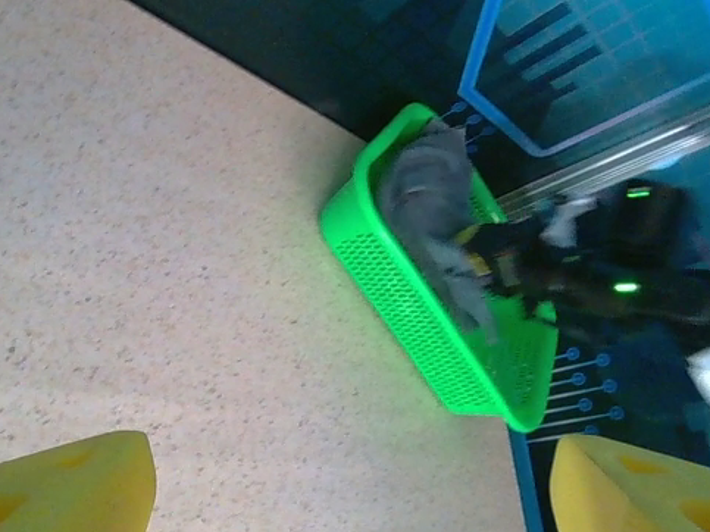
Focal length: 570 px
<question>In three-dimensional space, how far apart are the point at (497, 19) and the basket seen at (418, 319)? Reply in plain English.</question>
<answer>Looks like 33.2 cm.</answer>
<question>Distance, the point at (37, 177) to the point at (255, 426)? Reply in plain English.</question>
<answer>Approximately 25.9 cm.</answer>
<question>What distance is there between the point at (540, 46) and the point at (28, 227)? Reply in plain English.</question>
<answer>It comes to 55.5 cm.</answer>
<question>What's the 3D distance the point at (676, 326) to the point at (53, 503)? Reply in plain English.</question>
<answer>That's roughly 47.2 cm.</answer>
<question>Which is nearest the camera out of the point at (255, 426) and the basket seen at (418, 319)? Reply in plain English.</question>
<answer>The point at (255, 426) sits closer.</answer>
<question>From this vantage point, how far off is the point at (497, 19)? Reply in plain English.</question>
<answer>The depth is 60.7 cm.</answer>
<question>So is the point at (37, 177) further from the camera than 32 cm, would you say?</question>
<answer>yes</answer>
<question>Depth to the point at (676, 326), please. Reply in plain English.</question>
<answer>It's about 44.4 cm away.</answer>
